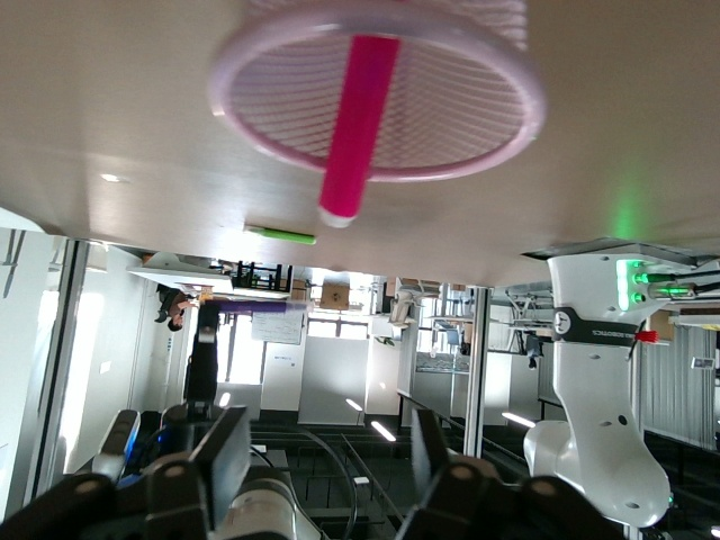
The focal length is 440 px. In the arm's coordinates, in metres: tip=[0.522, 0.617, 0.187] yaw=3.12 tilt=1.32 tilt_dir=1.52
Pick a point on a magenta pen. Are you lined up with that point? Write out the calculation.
Magenta pen: pixel (358, 125)
Spot straight below the gripper: above the image
Gap right in the image: about -0.001 m
Gap up in the image: about 0.032 m (measured parallel to the ground, though from here the point appears below the landing spot)
Image right, in the arm's axes = (cos(yaw), sin(yaw)) = (cos(3.12), sin(3.12)) = (-1.000, 0.022)
Image up, in the arm's axes = (-sin(yaw), cos(yaw)) = (-0.022, -1.000)
Move = gap right * image right + gap up * image up = -0.001 * (-1.000, 0.022) + 0.032 * (-0.022, -1.000) = (0.000, -0.032) m
New position = tip + move = (0.522, 0.617) + (0.000, -0.032) = (0.522, 0.585) m
Distance to move = sqrt(0.000^2 + (-0.032)^2) = 0.032 m
Lined up (within 0.02 m)? 0.032 >= 0.02, so no
